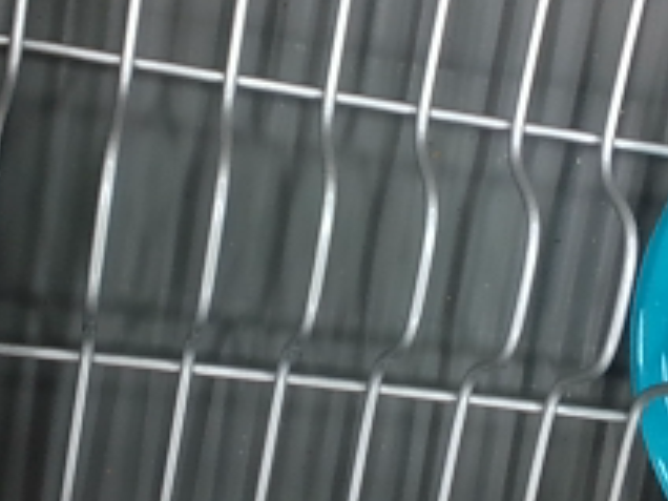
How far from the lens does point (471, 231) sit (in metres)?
0.330

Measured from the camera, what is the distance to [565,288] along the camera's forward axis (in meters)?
0.340

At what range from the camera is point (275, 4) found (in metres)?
0.305

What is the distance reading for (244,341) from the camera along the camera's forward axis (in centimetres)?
32.1

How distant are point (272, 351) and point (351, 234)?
47mm

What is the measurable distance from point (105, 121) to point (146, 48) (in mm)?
26

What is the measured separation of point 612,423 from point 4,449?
0.689 feet

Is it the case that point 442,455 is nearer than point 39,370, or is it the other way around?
point 39,370

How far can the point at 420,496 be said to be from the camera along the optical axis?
13.49 inches

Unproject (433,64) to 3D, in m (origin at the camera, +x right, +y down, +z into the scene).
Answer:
(0.030, -0.056, 0.292)

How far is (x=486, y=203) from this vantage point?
0.329 metres

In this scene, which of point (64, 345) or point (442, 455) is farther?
point (442, 455)

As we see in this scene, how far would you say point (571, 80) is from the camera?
327 millimetres

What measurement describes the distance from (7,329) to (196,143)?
8.5cm

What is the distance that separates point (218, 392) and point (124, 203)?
7.1cm

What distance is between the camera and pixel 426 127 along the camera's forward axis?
29.4 centimetres

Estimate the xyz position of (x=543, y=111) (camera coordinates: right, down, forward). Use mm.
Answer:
(71, -47, 327)

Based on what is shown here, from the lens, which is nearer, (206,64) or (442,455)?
(206,64)

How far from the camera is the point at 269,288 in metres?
0.319

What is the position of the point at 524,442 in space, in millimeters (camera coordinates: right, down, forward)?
(68, 68, 346)

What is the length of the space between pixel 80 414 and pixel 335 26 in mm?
142
